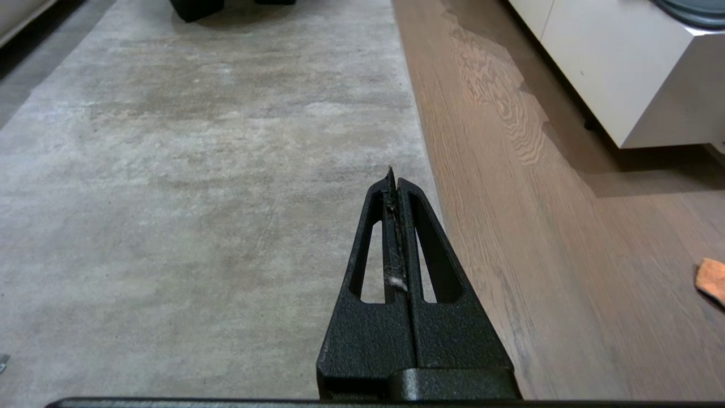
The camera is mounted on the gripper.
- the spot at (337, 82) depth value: 1378 mm.
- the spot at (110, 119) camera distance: 1274 mm.
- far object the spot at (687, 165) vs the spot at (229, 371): The spot at (687, 165).
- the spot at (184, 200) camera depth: 1024 mm.
